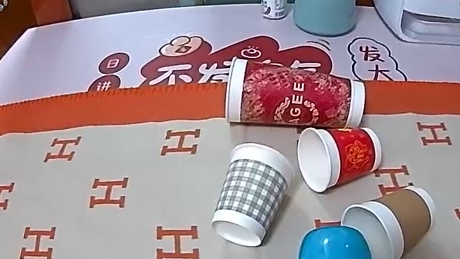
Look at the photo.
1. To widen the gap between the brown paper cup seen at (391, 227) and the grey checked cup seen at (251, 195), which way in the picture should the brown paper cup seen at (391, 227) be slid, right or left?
right
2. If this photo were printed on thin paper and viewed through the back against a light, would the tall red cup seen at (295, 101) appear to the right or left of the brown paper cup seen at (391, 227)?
right
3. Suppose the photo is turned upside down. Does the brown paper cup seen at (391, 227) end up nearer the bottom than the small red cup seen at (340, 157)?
no
